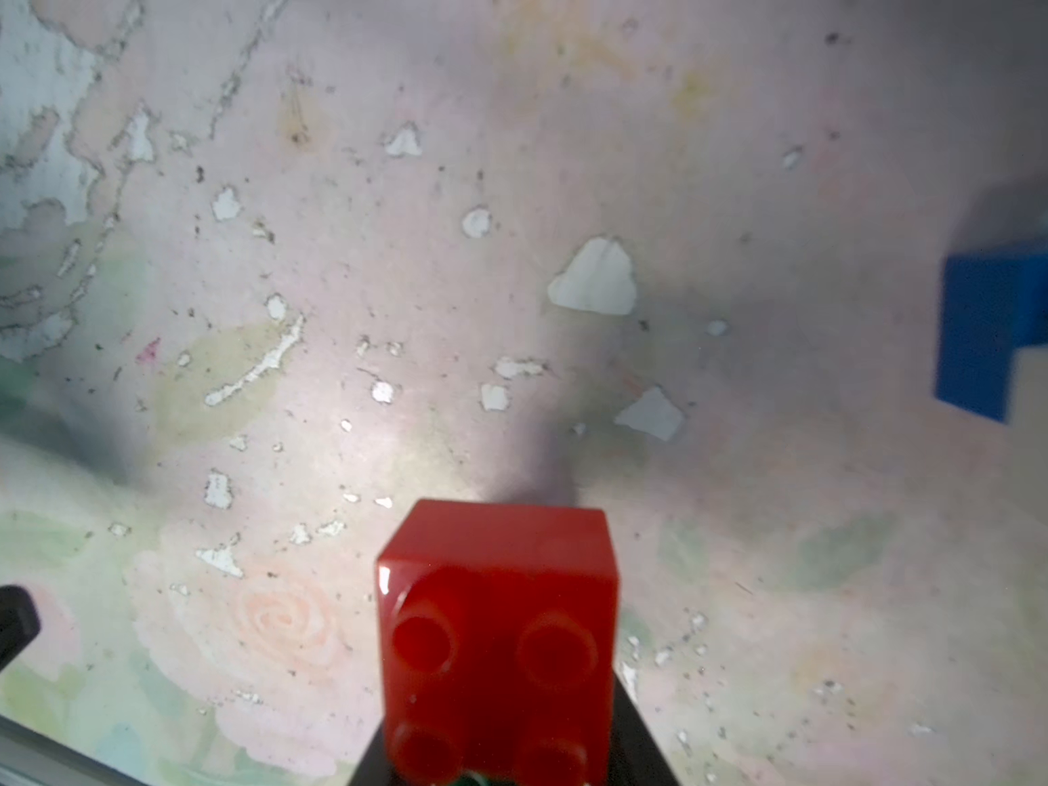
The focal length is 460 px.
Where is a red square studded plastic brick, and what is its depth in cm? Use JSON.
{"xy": [499, 580], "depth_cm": 6.0}
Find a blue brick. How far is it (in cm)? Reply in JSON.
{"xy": [1000, 317], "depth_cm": 9.1}
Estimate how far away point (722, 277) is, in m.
0.109
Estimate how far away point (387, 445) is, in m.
0.132
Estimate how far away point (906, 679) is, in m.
0.136
